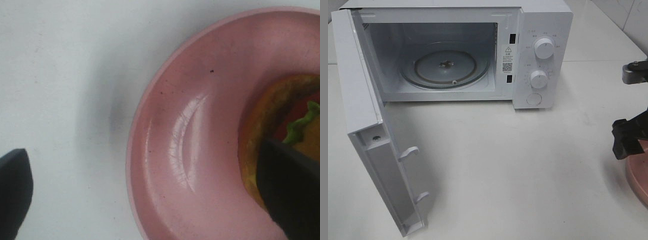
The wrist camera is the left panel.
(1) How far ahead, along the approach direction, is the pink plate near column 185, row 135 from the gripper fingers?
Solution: 3.5 in
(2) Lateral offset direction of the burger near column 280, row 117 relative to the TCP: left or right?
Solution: right
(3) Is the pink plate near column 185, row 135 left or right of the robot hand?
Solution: right
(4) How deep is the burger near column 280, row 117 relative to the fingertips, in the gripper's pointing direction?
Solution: 2.9 in
